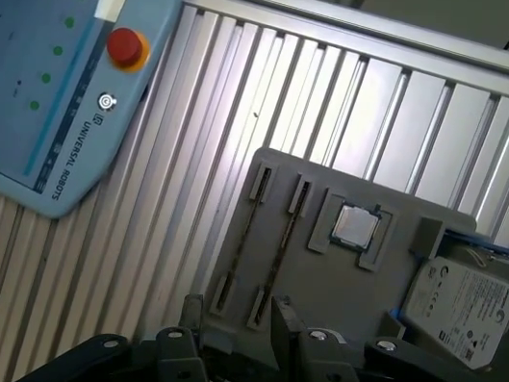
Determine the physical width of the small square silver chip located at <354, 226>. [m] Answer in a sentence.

To fit around the small square silver chip located at <354, 226>, the fingers should spread 0.034 meters.

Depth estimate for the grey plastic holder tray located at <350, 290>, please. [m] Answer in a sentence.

The picture puts the grey plastic holder tray located at <350, 290> at a depth of 0.346 meters.

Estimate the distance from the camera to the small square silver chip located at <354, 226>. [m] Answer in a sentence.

Relative to the camera, the small square silver chip located at <354, 226> sits at a depth of 0.333 meters.

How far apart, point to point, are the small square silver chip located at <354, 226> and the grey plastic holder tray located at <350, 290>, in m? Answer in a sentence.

The small square silver chip located at <354, 226> and the grey plastic holder tray located at <350, 290> are 0.061 meters apart.

